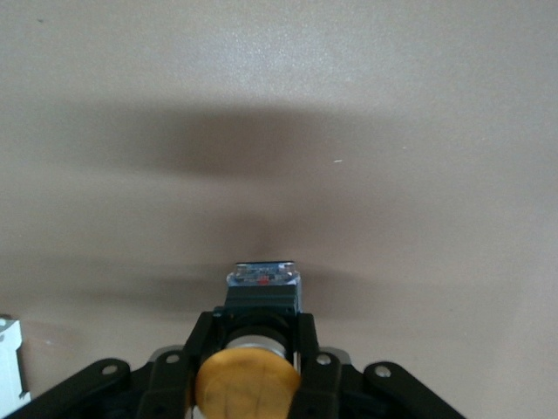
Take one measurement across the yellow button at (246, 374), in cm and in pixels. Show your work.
Real size ≈ 3.5 cm
Opposite edges: (197, 374), (300, 374)
Apparent size = 300 − 197 = 103 px
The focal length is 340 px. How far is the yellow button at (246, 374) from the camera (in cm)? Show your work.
Distance from the camera = focal length × real size ÷ apparent size = 340 × 3.5 ÷ 103 = 11.6 cm
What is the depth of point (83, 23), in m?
0.15
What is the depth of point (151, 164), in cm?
16.7
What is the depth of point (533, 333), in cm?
20.3
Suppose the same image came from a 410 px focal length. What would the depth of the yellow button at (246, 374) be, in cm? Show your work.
Distance from the camera = focal length × real size ÷ apparent size = 410 × 3.5 ÷ 103 = 13.9 cm
